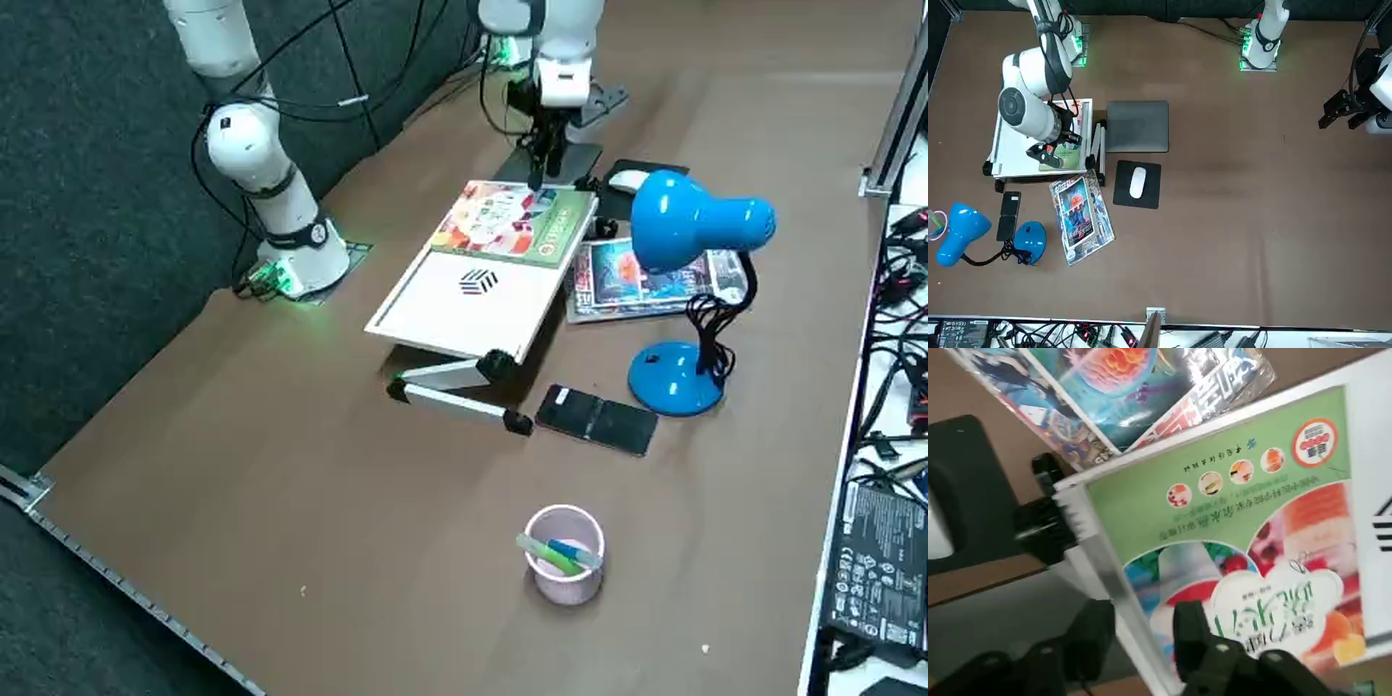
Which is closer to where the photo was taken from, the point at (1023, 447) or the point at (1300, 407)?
The point at (1300, 407).
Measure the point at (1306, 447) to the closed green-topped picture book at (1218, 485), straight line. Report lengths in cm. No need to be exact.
6 centimeters.
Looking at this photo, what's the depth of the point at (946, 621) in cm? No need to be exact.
38 centimeters.
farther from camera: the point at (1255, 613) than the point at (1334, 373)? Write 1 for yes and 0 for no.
1
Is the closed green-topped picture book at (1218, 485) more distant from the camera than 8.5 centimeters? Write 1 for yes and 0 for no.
1
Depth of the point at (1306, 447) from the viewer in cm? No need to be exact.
18 centimeters.
